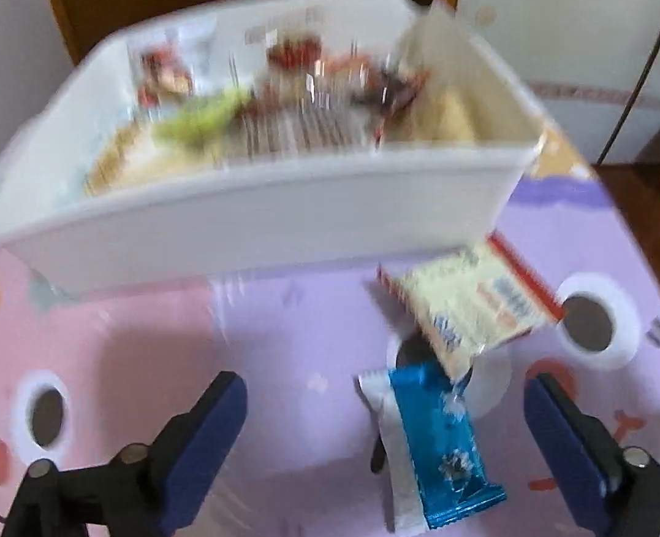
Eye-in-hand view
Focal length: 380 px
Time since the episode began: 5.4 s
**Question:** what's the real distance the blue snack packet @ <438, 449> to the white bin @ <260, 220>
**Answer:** 130 mm.

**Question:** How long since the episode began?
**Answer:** It has been 5.4 s since the episode began.

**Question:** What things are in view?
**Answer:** There is a white bin of assorted packets, a blue and white packet, a cream and red packet, a patterned tabletop and two gripper fingers.

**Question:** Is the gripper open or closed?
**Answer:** The gripper is open.

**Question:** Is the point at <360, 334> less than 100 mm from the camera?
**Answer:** No.

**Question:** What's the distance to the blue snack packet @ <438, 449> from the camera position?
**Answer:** 145 mm.

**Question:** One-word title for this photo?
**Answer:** Snacks

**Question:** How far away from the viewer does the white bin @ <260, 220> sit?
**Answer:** 172 mm.

